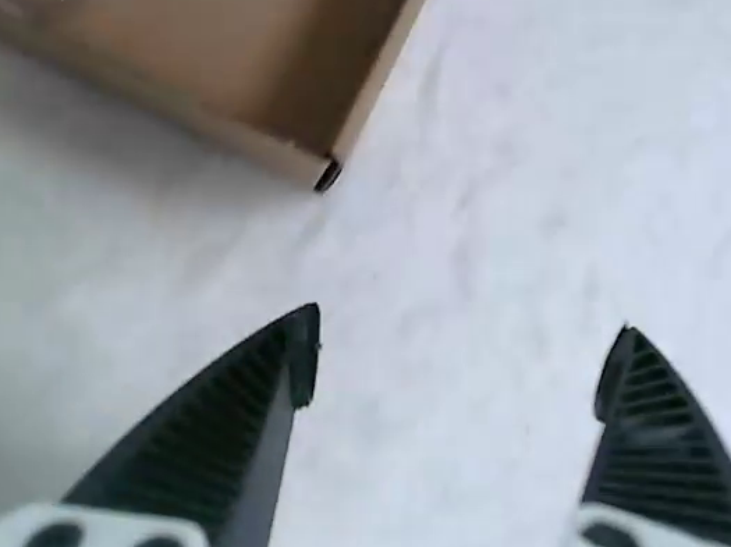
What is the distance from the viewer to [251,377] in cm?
11.3

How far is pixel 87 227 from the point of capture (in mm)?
218

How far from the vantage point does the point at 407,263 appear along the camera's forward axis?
0.769 feet

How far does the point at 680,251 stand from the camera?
0.248 metres

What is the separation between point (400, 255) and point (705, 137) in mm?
134

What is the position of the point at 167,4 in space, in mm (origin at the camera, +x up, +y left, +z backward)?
(95, 70, -222)

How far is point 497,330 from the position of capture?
0.236 m

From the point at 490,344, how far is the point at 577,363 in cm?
3.4

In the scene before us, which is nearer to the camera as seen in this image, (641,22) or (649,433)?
(649,433)

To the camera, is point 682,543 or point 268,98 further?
point 268,98

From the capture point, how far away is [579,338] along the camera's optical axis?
0.238 m

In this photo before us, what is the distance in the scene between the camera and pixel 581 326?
0.782 feet

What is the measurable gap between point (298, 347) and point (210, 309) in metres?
0.113

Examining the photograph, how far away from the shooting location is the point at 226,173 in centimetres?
22.9

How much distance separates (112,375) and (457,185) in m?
0.141

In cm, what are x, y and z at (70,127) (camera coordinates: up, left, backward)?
(5.1, 10.3, -22.0)

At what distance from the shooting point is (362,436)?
226 mm

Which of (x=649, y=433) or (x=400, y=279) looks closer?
(x=649, y=433)

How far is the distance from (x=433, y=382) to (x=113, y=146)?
14.3 centimetres

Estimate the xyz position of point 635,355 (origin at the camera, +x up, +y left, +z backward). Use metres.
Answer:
(-0.015, -0.050, -0.116)

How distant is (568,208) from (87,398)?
188 millimetres
